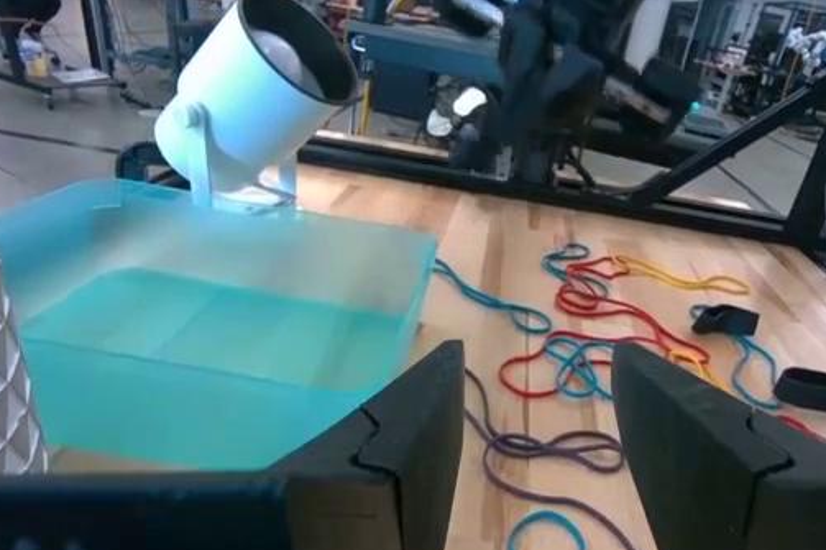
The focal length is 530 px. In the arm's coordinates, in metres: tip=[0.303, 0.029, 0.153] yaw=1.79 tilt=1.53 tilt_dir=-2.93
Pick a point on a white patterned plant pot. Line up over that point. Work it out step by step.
White patterned plant pot: at (4, 447)
Going straight down, the gripper lands: below the picture
Offset right in the picture ≈ -0.155 m
Offset up in the picture ≈ 0.039 m
Picture right, in the arm's axes = (cos(yaw), sin(yaw)) = (cos(1.79), sin(1.79)) = (-0.217, 0.976)
Picture up, in the arm's axes = (-sin(yaw), cos(yaw)) = (-0.976, -0.217)
Move = offset right × picture right + offset up × picture up = -0.155 × (-0.217, 0.976) + 0.039 × (-0.976, -0.217) = (-0.004, -0.160) m
New position = tip + move = (0.303, 0.029) + (-0.004, -0.160) = (0.299, -0.131) m
Length of the move = √((-0.004)² + (-0.160)²) = 0.160 m
Lined up before moving (within 0.02 m)? 0.160 ≥ 0.02, so no
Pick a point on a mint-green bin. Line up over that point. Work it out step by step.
Mint-green bin: at (219, 322)
Going straight down, the gripper lands: below the picture
Offset right in the picture ≈ -0.177 m
Offset up in the picture ≈ 0.226 m
Picture right, in the arm's axes = (cos(yaw), sin(yaw)) = (cos(1.79), sin(1.79)) = (-0.217, 0.976)
Picture up, in the arm's axes = (-sin(yaw), cos(yaw)) = (-0.976, -0.217)
Move = offset right × picture right + offset up × picture up = -0.177 × (-0.217, 0.976) + 0.226 × (-0.976, -0.217) = (-0.182, -0.222) m
New position = tip + move = (0.303, 0.029) + (-0.182, -0.222) = (0.121, -0.193) m
Length of the move = √((-0.182)² + (-0.222)²) = 0.287 m
Lined up before moving (within 0.02 m)? 0.287 ≥ 0.02, so no
